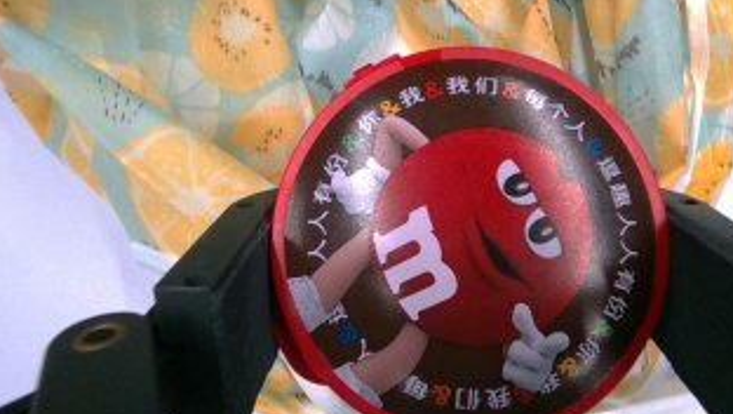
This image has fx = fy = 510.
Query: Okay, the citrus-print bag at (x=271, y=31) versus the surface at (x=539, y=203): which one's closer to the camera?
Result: The surface at (x=539, y=203), by the look of it.
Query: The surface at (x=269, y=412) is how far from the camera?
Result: Estimated at 20 cm.
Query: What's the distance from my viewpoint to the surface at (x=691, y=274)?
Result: 8 cm or so.
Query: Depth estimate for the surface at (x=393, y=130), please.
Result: 8 cm, roughly.
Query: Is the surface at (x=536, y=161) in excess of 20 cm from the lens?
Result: No.
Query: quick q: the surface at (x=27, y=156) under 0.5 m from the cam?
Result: Yes.
